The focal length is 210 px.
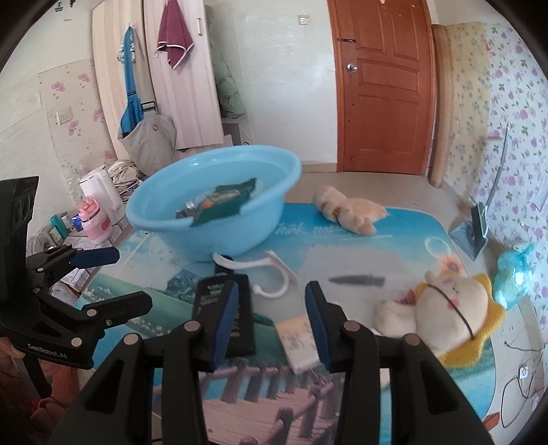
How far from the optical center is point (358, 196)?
4.394 ft

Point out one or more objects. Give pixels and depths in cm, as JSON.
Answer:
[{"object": "soap bar", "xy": [298, 338], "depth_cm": 15.8}]

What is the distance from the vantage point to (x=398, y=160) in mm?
1492

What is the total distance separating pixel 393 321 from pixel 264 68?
5.308 feet

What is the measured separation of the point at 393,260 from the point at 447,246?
0.148 metres

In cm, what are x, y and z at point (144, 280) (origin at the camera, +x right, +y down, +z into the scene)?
(-18.0, 6.9, 25.4)

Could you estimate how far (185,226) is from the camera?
180 millimetres

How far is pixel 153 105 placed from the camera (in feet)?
2.422

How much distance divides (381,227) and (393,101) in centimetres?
154.0

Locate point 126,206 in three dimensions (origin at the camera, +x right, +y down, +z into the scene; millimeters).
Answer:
(-195, -33, 234)

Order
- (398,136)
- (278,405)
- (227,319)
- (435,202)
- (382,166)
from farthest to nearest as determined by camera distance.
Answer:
(382,166) > (398,136) > (435,202) > (278,405) > (227,319)

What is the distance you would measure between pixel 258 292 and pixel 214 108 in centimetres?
84.9

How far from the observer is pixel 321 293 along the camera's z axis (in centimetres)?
10.3

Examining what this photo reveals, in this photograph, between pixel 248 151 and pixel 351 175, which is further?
pixel 351 175

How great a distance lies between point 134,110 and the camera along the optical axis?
712mm

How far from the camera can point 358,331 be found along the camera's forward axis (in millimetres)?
72

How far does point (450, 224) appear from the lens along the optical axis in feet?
3.313

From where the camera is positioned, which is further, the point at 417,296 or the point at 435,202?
the point at 435,202
